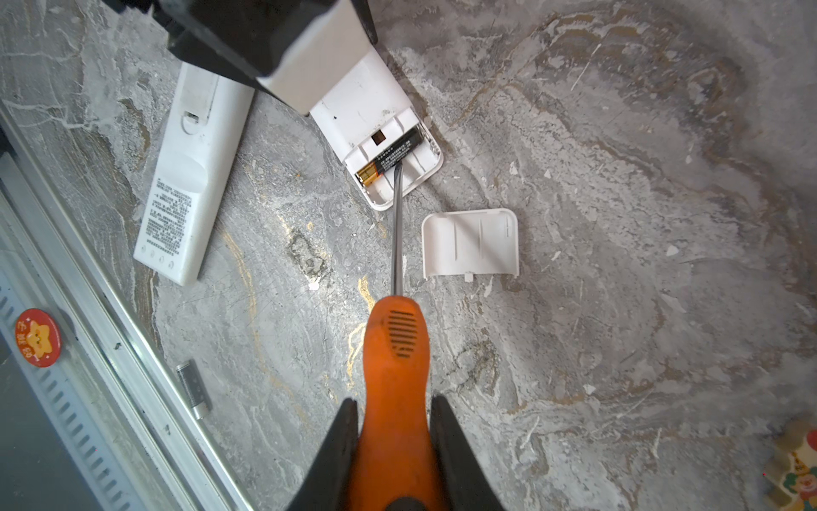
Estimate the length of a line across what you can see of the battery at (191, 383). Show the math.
Real size: about 4.3 cm
Opposite edges: (184, 363), (203, 416)
Size in pixels = sqrt((203 - 184)^2 + (416 - 363)^2) = 56 px
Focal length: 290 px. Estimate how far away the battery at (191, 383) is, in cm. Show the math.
Depth = focal length * real size / size in pixels = 290 * 4.3 / 56 = 22.3 cm
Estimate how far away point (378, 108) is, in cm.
16.7
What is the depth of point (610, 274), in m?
0.164
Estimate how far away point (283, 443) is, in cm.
21.5
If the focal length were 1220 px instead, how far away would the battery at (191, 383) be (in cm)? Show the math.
Depth = focal length * real size / size in pixels = 1220 * 4.3 / 56 = 93.7 cm
